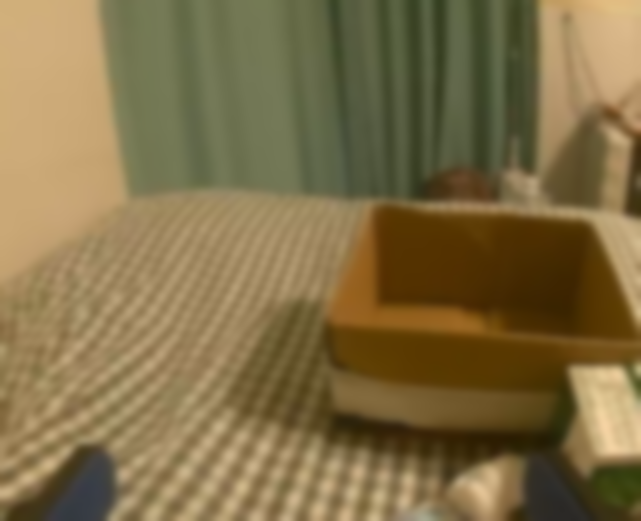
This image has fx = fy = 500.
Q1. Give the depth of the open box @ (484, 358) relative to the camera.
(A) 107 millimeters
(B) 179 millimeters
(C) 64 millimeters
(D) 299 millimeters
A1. D

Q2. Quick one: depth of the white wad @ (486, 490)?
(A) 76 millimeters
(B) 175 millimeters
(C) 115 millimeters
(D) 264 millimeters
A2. D

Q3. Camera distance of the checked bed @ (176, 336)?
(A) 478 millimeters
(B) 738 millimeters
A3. A

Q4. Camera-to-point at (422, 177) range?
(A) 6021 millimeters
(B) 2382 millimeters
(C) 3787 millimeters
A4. B

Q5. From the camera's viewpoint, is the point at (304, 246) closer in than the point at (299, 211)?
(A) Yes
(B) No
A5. A

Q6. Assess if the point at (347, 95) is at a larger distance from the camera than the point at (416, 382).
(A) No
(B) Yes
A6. B

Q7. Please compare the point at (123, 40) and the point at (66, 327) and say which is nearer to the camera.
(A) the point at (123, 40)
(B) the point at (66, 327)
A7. B

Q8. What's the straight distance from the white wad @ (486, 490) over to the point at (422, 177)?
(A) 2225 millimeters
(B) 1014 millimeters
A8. A

